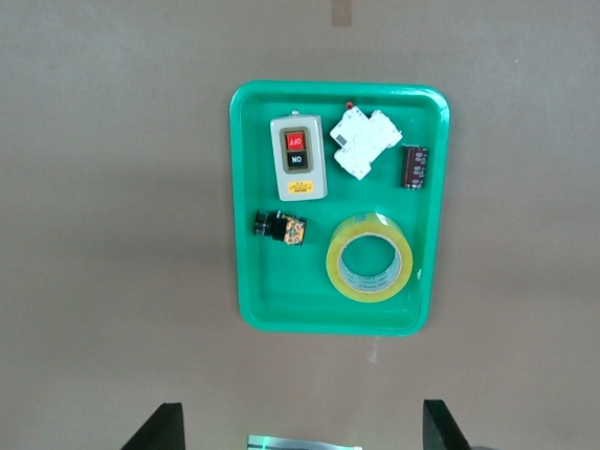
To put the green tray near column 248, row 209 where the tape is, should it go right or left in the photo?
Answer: Right
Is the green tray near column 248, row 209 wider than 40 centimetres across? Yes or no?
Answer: No
